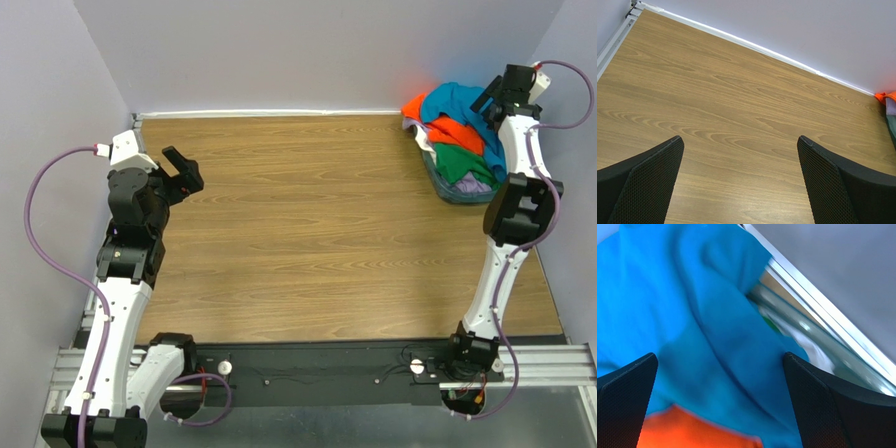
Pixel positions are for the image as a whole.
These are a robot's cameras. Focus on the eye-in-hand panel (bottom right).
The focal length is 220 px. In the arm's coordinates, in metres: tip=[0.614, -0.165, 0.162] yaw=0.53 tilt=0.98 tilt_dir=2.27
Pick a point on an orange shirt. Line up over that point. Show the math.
Orange shirt: pixel (698, 432)
Going straight down, the gripper lands at: (722, 357)
Gap right in the image ≈ -0.022 m
Gap up in the image ≈ -0.058 m
Image right, in the arm's axes = (cos(yaw), sin(yaw)) = (cos(0.53), sin(0.53)) = (0.863, 0.506)
Image up, in the arm's axes = (-sin(yaw), cos(yaw)) = (-0.506, 0.863)
Move = gap right × image right + gap up × image up = -0.022 × (0.863, 0.506) + (-0.058) × (-0.506, 0.863) = (0.010, -0.061) m
New position = tip + move = (0.614, -0.165) + (0.010, -0.061) = (0.624, -0.226) m
Distance to move = √(0.010² + (-0.061)²) = 0.062 m
Lined up already (within 0.02 m)? 0.062 ≥ 0.02, so no
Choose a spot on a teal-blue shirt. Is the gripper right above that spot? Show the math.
Teal-blue shirt: pixel (678, 312)
Going straight down, the gripper lands at: (722, 357)
Gap right in the image ≈ -0.031 m
Gap up in the image ≈ 0.033 m
Image right, in the arm's axes = (cos(yaw), sin(yaw)) = (cos(0.53), sin(0.53)) = (0.863, 0.506)
Image up, in the arm's axes = (-sin(yaw), cos(yaw)) = (-0.506, 0.863)
Move = gap right × image right + gap up × image up = -0.031 × (0.863, 0.506) + 0.033 × (-0.506, 0.863) = (-0.043, 0.013) m
New position = tip + move = (0.614, -0.165) + (-0.043, 0.013) = (0.571, -0.152) m
Distance to move = √((-0.043)² + 0.013²) = 0.045 m
Lined up (within 0.02 m)? 0.045 ≥ 0.02, so no
